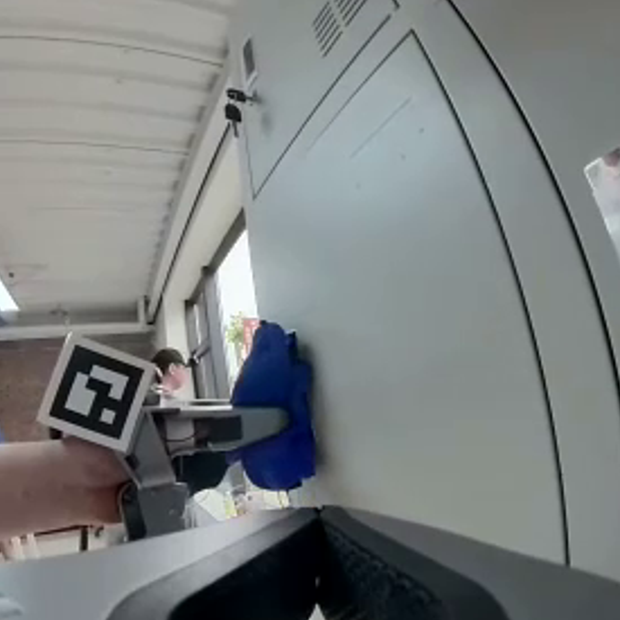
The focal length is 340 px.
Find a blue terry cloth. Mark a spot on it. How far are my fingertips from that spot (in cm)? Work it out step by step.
Where the fingertips would meet: at (298, 499), depth ~ 10.7 cm
Blue terry cloth: at (273, 377), depth ~ 29.0 cm
Ahead = object depth - fingertip depth = 29.0 - 10.7 = 18.3 cm
Right of the fingertips ~ -3.3 cm
Down from the fingertips ~ -2.0 cm
Straight-line distance = sqrt(ahead**2 + right**2 + down**2) = sqrt(18.3**2 + (-3.3)**2 + (-2.0)**2) = 18.7 cm
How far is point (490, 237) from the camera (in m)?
0.151
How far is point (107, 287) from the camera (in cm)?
364.4
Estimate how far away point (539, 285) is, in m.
0.132
